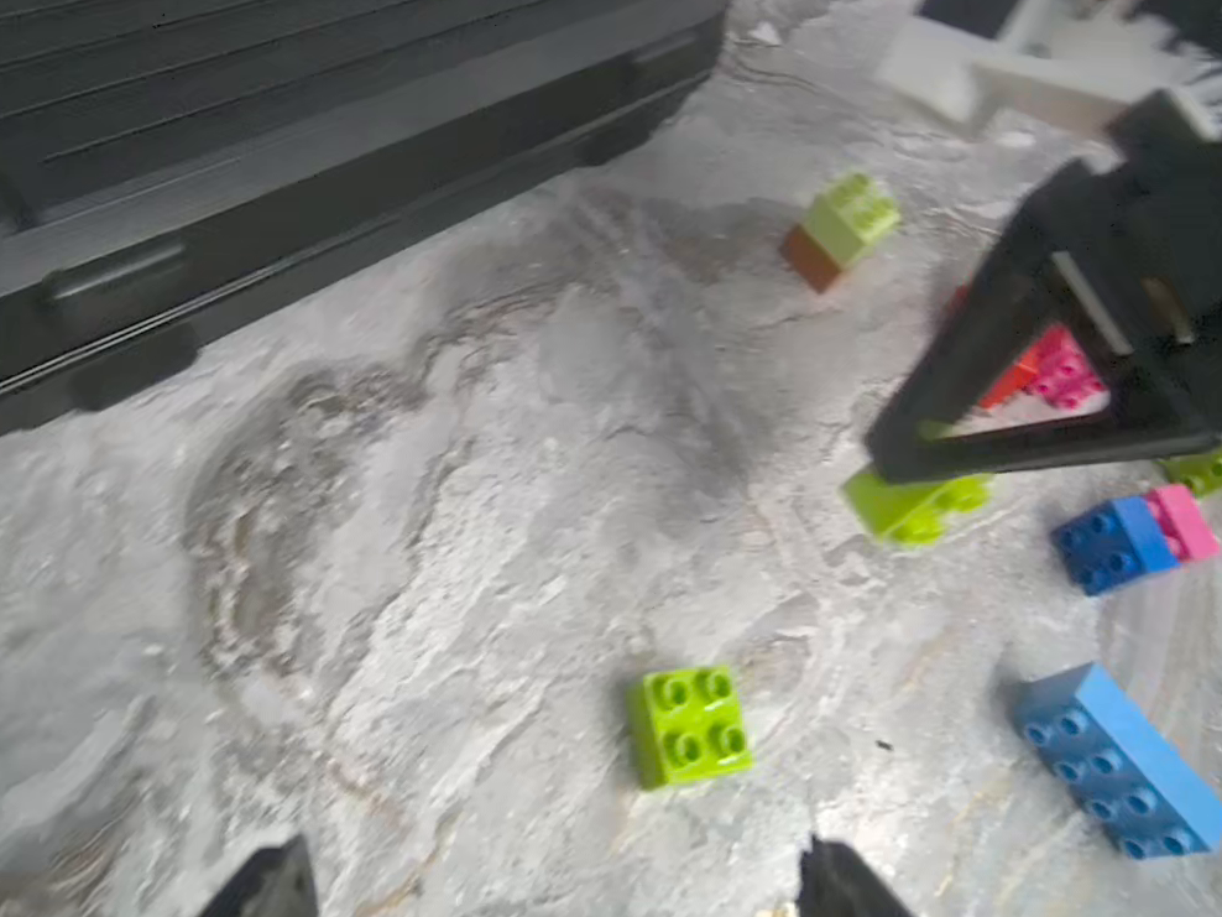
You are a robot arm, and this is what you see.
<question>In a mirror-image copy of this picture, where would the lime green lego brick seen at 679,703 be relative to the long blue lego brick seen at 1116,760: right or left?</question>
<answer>right</answer>
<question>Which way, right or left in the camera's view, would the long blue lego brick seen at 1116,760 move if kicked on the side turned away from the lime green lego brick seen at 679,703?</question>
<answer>left</answer>
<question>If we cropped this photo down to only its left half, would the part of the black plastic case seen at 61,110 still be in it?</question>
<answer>yes</answer>
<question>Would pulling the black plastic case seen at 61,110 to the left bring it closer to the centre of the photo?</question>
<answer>no</answer>
